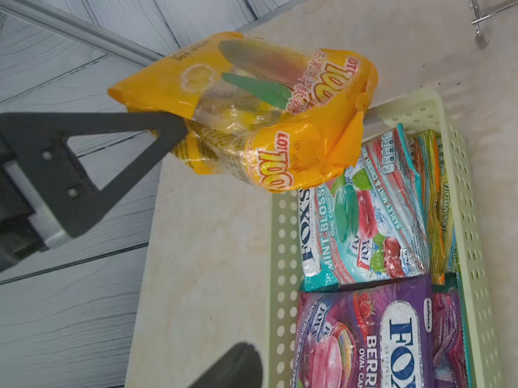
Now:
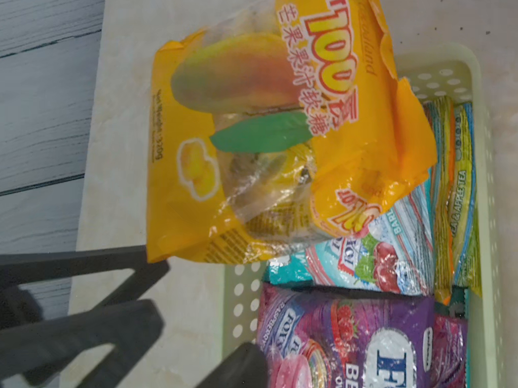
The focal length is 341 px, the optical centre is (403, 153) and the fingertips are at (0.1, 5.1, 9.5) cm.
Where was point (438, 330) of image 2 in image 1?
[436, 304]
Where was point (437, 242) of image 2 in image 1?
[431, 236]
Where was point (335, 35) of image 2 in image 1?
[339, 78]
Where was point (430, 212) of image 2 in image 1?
[422, 212]
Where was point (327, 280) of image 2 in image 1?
[349, 279]
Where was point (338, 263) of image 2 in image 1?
[356, 261]
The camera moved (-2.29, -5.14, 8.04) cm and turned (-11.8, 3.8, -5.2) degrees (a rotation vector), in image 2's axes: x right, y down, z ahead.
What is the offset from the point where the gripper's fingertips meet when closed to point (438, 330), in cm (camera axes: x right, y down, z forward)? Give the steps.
Match in image 1: (436, 304)
Lens distortion: small
Corrected for the turn = (436, 304) rotated by (11.8, -3.8, 5.2) degrees = (402, 227)
Disparity in y = 227 - 330 = -103 px
Pixels from centre = 227 - 153 = 74 px
Depth = (focal length · move down - pixels from centre · move ahead) / disparity = (341 · (-5.14) - 74 · 8.04) / (-103) = (-1752.74 - 594.96) / (-103) = -2347.7 / (-103) = 22.8 cm
Right of the camera ≈ 2.3 cm
Down from the camera ≈ 10.9 cm
Offset = (right, down, depth) - fingertips = (2.3, 10.9, 22.8) - (0.1, 5.1, 9.5) = (2.2, 5.8, 13.3) cm
Is that point where the fingertips would close? no
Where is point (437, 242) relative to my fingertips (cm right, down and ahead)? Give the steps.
Match in image 1: (431, 236)
Lens distortion: small
Corrected for the turn = (431, 236) rotated by (11.8, -3.8, 5.2) degrees = (404, 165)
Disparity in y = 165 - 242 = -77 px
Pixels from centre = 165 - 153 = 12 px
Depth = (focal length · move down - pixels from centre · move ahead) / disparity = (341 · (-5.14) - 12 · 8.04) / (-77) = (-1752.74 - 96.48) / (-77) = -1849.22 / (-77) = 24.0 cm
Right of the camera ≈ 2.4 cm
Down from the camera ≈ 5.8 cm
Offset = (right, down, depth) - fingertips = (2.4, 5.8, 24.0) - (0.1, 5.1, 9.5) = (2.3, 0.7, 14.5) cm
Is that point where the fingertips would close? no
